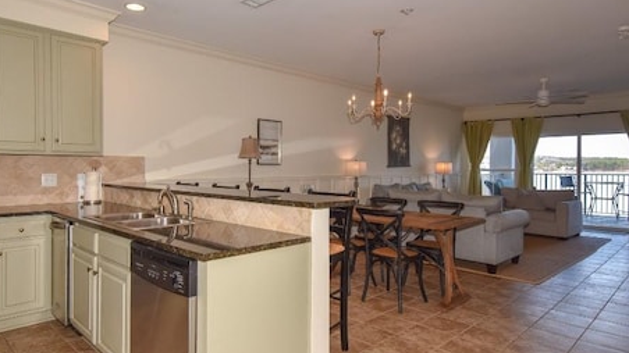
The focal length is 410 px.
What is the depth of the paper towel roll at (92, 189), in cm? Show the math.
Opposite edges: (93, 170), (93, 204)
Actual size ≈ 32.6 cm
Size in pixels = 204 − 170 = 34 px
Depth = focal length × actual size / size in pixels = 410 × 32.6 / 34 = 393.1 cm
